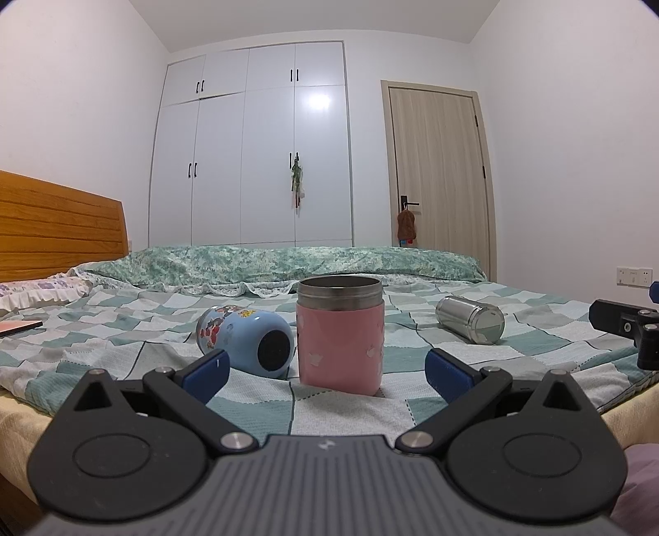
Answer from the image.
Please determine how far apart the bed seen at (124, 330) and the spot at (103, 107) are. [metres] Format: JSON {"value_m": 2.05}
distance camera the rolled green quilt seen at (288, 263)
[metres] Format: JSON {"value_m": 1.20}
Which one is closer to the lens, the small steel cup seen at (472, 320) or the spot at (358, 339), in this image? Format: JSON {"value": "spot at (358, 339)"}
